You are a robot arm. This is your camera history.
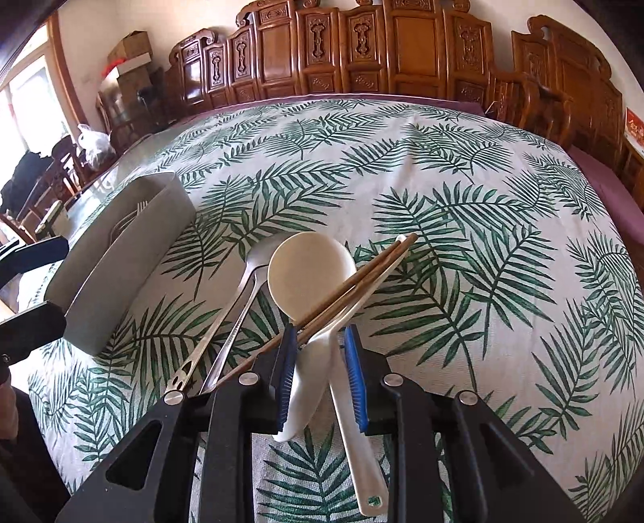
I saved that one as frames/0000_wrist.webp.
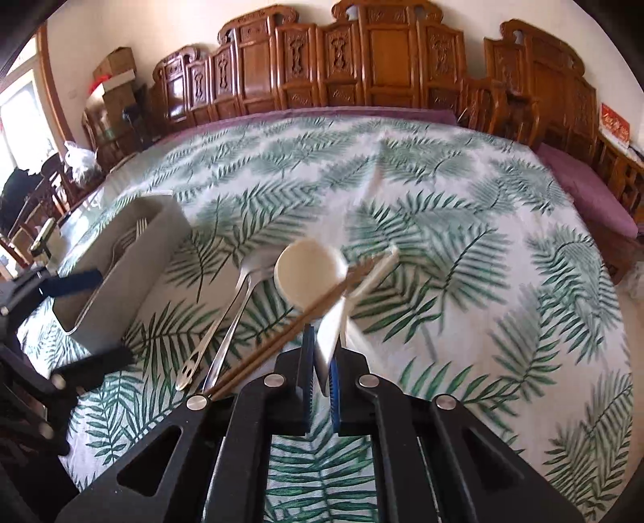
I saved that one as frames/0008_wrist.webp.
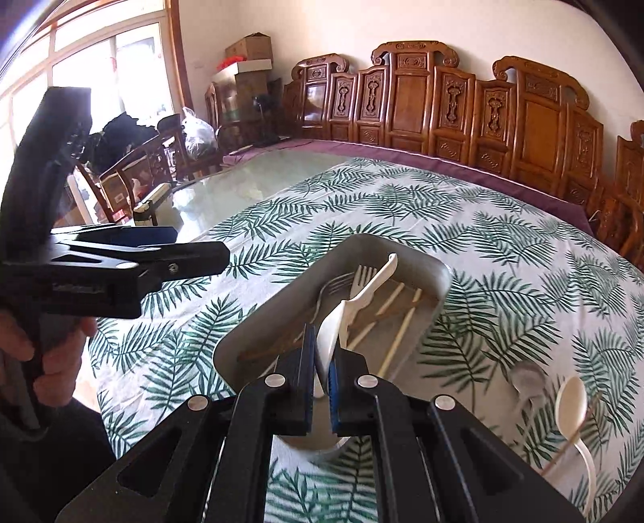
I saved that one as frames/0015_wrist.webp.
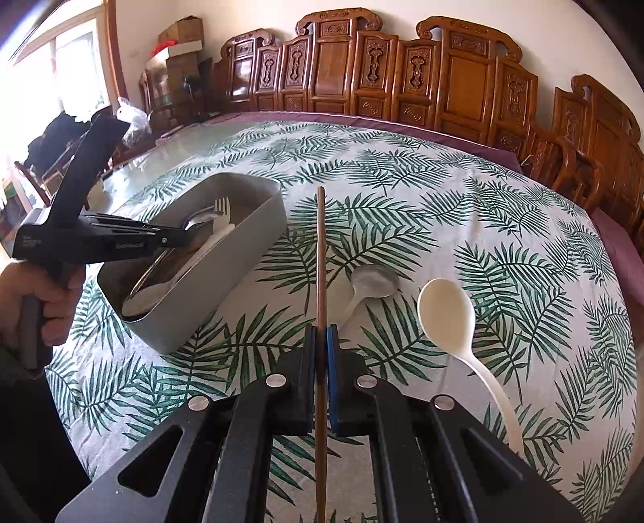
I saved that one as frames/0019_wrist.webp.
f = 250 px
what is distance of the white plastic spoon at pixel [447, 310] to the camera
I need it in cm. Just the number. 17.8
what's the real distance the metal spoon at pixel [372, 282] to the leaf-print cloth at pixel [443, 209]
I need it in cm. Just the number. 16.9
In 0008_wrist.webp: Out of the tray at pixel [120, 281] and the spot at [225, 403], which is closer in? spot at [225, 403]
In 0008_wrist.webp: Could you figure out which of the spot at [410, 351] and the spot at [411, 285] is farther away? spot at [411, 285]
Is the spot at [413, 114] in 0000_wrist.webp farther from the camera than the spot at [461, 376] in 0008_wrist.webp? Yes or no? yes
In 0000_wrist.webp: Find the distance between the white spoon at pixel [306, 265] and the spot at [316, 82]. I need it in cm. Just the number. 122.7
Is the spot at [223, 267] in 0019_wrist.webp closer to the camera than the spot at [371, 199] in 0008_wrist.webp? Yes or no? yes
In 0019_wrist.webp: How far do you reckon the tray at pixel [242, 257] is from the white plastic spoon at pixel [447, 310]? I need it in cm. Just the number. 18.6
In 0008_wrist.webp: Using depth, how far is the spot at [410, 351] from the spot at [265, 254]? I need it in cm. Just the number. 15.7
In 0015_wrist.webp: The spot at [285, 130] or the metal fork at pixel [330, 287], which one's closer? metal fork at pixel [330, 287]
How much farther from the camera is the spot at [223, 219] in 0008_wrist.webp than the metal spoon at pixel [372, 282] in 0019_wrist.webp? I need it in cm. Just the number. 6.3
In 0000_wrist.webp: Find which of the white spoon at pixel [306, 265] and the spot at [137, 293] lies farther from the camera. spot at [137, 293]
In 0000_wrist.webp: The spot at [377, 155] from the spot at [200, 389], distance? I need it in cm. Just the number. 29.4
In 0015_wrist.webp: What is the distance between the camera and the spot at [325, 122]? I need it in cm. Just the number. 145.2
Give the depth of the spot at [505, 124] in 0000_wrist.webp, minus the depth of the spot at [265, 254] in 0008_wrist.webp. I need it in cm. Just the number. 10.2
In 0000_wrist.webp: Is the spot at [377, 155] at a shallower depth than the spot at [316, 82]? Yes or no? yes
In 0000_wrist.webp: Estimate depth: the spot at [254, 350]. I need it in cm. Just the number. 14.6
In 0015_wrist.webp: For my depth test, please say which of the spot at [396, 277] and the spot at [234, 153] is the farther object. spot at [234, 153]
